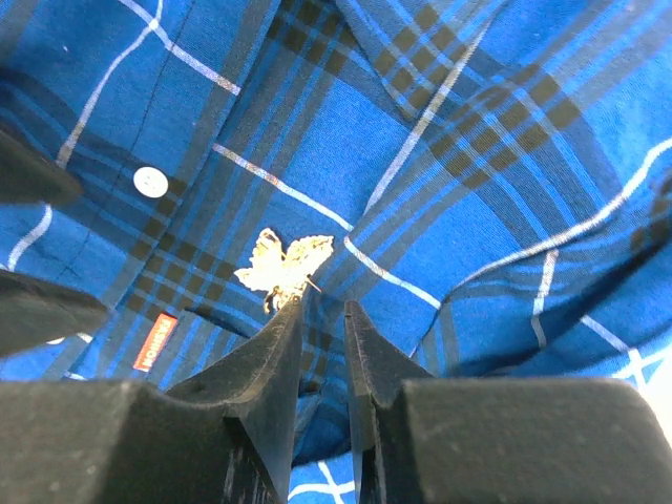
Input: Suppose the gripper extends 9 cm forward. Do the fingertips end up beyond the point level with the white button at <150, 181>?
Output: Yes
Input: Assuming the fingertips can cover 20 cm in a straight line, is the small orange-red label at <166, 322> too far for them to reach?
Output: No
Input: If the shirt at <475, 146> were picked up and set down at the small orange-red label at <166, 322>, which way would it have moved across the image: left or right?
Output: left
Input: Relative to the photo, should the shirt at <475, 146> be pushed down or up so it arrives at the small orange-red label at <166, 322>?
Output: down
